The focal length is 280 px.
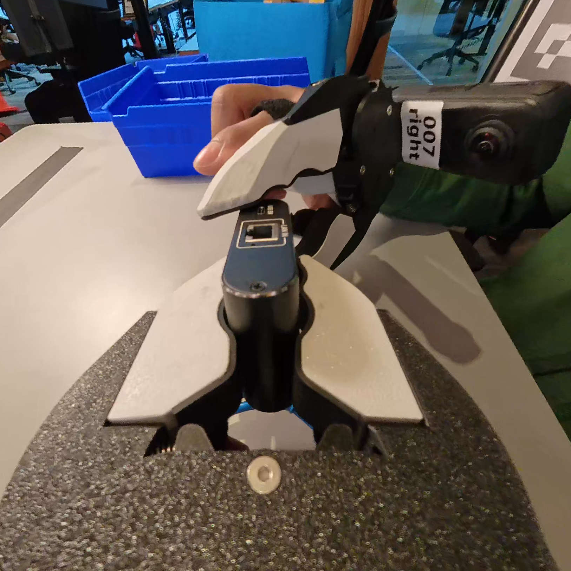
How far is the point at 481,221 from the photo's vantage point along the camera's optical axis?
353 mm

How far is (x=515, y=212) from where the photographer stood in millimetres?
342

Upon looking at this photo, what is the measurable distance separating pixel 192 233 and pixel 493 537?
346 millimetres

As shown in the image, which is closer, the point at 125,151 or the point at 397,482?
the point at 397,482

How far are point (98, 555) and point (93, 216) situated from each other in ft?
1.39

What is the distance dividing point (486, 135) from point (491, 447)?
154mm

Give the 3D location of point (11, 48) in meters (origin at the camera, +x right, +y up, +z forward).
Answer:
(-1.630, 1.410, 1.538)

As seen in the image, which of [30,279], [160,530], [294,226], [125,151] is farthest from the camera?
[125,151]

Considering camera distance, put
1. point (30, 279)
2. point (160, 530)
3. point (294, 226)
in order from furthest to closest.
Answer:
point (30, 279), point (294, 226), point (160, 530)

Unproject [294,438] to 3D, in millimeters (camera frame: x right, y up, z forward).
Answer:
(5, -106, 200)

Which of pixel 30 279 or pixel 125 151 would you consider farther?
pixel 125 151

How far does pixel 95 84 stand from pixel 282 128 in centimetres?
73.3

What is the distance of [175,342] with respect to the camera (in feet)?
0.26

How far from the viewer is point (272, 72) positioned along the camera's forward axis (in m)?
0.50

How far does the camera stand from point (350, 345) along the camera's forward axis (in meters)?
0.08

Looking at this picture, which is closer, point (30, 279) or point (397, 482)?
point (397, 482)

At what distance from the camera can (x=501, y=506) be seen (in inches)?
2.08

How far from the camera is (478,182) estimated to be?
1.029ft

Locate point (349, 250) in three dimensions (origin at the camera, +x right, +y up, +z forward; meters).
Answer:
(0.043, 0.026, 0.203)

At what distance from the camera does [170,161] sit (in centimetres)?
40.8

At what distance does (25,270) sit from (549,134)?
0.45 m

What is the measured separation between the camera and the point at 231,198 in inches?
4.66

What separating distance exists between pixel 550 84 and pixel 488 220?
9.85 inches
